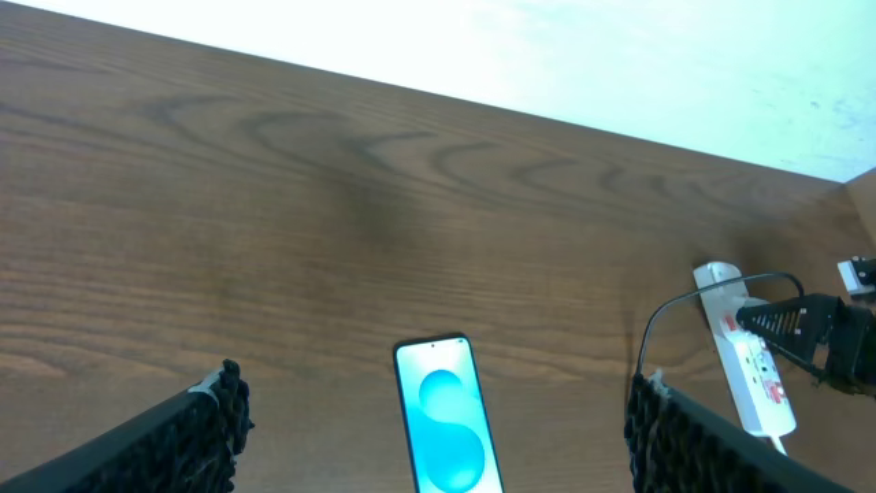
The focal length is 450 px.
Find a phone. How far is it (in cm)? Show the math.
Position in the image: (452, 451)
Edge pixels: (405, 425), (484, 410)
Size in the image = sqrt((484 - 405)^2 + (425 - 410)^2) = 80 px
Physical size ≈ 7.4 cm
Distance = focal length * physical size / size in the image = 450 * 7.4 / 80 = 41.6 cm
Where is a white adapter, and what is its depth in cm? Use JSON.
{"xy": [768, 419], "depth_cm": 48.9}
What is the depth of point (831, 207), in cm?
77.7
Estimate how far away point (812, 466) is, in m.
0.517
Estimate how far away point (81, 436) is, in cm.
31.1
